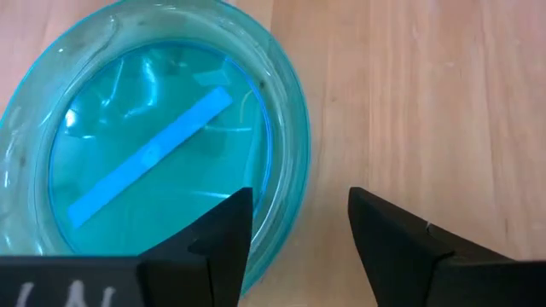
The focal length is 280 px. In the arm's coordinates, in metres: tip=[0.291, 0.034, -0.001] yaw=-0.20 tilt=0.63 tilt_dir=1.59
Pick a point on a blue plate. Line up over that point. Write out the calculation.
Blue plate: at (162, 158)
Spot straight below the gripper: (300, 205)
Gap right in the picture ≈ -0.062 m
Gap up in the picture ≈ 0.022 m
Picture right, in the arm's axes = (cos(yaw), sin(yaw)) = (cos(-0.20), sin(-0.20)) = (0.980, -0.199)
Picture up, in the arm's axes = (-sin(yaw), cos(yaw)) = (0.199, 0.980)
Move = gap right * picture right + gap up * picture up = -0.062 * (0.980, -0.199) + 0.022 * (0.199, 0.980) = (-0.056, 0.034) m
New position = tip + move = (0.291, 0.034) + (-0.056, 0.034) = (0.235, 0.068) m
Length of the move = sqrt((-0.056)^2 + 0.034^2) = 0.066 m
Lined up to begin with (within 0.02 m)? 0.066 >= 0.02, so no
